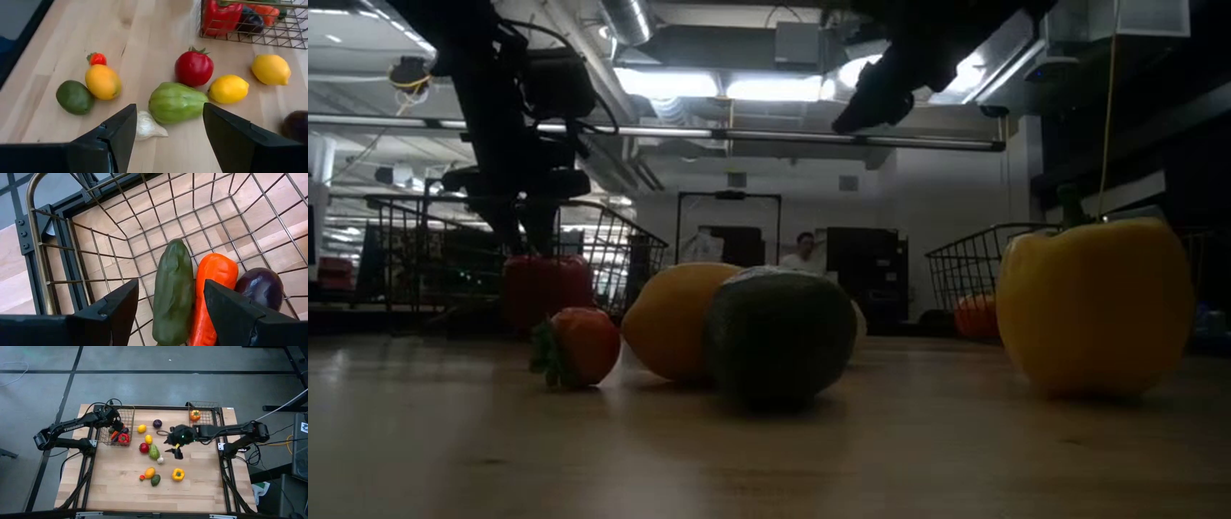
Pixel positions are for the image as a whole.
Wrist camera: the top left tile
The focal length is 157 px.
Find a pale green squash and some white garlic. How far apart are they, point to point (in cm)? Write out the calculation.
Pale green squash: at (176, 102), depth: about 24.4 cm
White garlic: at (146, 126), depth: about 24.4 cm
Gap in the image plane: about 5.9 cm
Depth gap = 24.4 - 24.4 = 0.0 cm
Total distance = sqrt(gap in the image plane^2 + depth gap^2) = sqrt(5.9^2 + 0.0^2) = 5.9 cm
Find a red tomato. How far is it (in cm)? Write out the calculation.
Location: (193, 67)
Edge pixels: (175, 64), (213, 69)
Size in pixels = sqrt((213 - 175)^2 + (69 - 64)^2) = 38 px
Actual size: about 6.6 cm
Depth = focal length * actual size / size in pixels = 157 * 6.6 / 38 = 27.3 cm
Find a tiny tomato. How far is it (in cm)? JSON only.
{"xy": [97, 58], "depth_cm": 31.1}
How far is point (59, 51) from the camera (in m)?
0.356
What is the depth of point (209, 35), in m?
0.369
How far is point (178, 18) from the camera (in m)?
0.397
